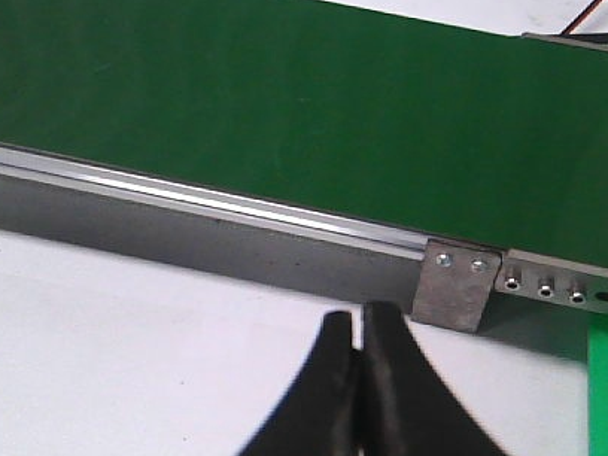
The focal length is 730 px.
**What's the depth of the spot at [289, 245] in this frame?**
34.7 centimeters from the camera.

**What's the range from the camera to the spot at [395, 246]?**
Approximately 33.0 centimeters.

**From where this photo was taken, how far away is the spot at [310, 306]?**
That's 37.9 centimeters.

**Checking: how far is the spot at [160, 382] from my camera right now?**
Roughly 35.3 centimeters.

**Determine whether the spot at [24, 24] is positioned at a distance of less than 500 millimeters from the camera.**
Yes

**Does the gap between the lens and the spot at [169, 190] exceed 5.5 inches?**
Yes

